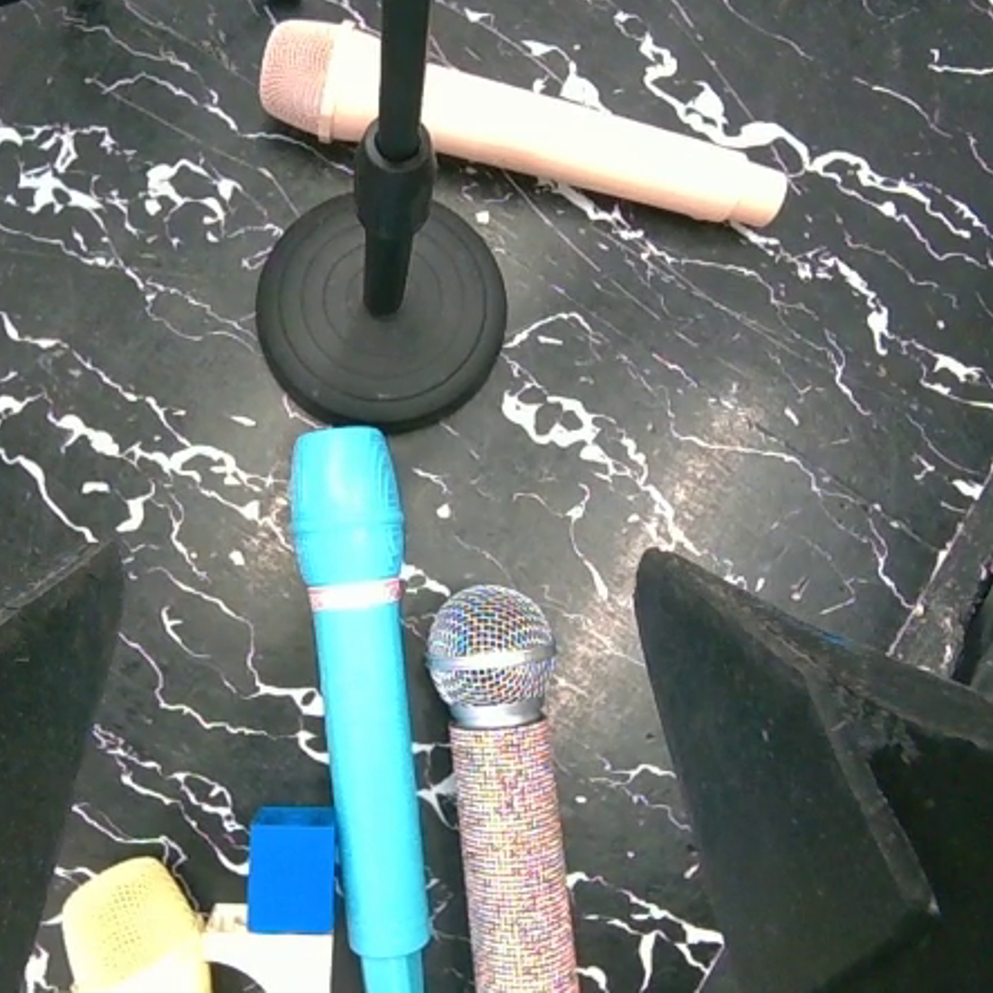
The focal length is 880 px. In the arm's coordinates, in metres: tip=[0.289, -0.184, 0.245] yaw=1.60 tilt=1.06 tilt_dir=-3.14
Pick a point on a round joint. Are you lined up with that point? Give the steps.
Round joint: pixel (393, 191)
Where the gripper would land if it went straight down: (361, 603)
Gap right in the image ~ 0.006 m
Gap up in the image ~ 0.118 m
Image right, in the arm's axes = (cos(yaw), sin(yaw)) = (cos(1.60), sin(1.60)) = (-0.029, 1.000)
Image up, in the arm's axes = (-sin(yaw), cos(yaw)) = (-1.000, -0.029)
Move = gap right * image right + gap up * image up = 0.006 * (-0.029, 1.000) + 0.118 * (-1.000, -0.029) = (-0.118, 0.003) m
New position = tip + move = (0.289, -0.184) + (-0.118, 0.003) = (0.171, -0.181) m
Length of the move = sqrt((-0.118)**2 + 0.003**2) = 0.118 m
Lined up (within 0.02 m)? 0.118 >= 0.02, so no
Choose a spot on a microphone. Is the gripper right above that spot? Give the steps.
Microphone: pixel (319, 68)
Where the gripper would land if it went straight down: (361, 603)
Gap right in the image ~ -0.021 m
Gap up in the image ~ 0.220 m
Image right, in the arm's axes = (cos(yaw), sin(yaw)) = (cos(1.60), sin(1.60)) = (-0.029, 1.000)
Image up, in the arm's axes = (-sin(yaw), cos(yaw)) = (-1.000, -0.029)
Move = gap right * image right + gap up * image up = -0.021 * (-0.029, 1.000) + 0.220 * (-1.000, -0.029) = (-0.219, -0.027) m
New position = tip + move = (0.289, -0.184) + (-0.219, -0.027) = (0.070, -0.211) m
Length of the move = sqrt((-0.219)**2 + (-0.027)**2) = 0.221 m
Lined up (within 0.02 m)? 0.221 >= 0.02, so no
